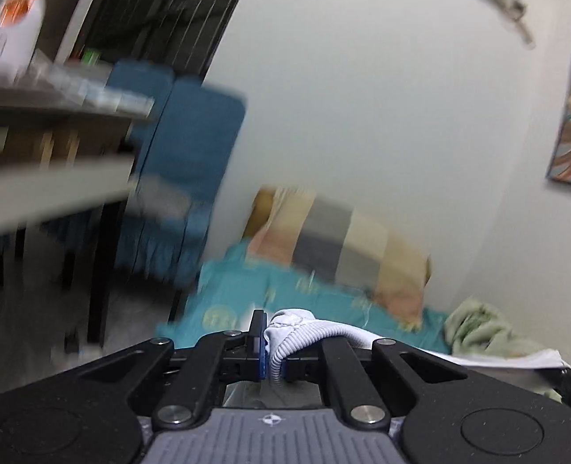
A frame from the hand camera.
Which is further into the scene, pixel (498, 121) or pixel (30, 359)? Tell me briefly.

Pixel (498, 121) sits farther back.

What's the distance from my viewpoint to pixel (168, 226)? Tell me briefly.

The depth is 1.09 m.

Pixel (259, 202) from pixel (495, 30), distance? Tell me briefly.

~1.55 m

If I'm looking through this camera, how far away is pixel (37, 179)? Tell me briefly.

Roughly 0.44 m from the viewpoint.

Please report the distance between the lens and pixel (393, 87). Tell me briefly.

Maybe 1.37 m.

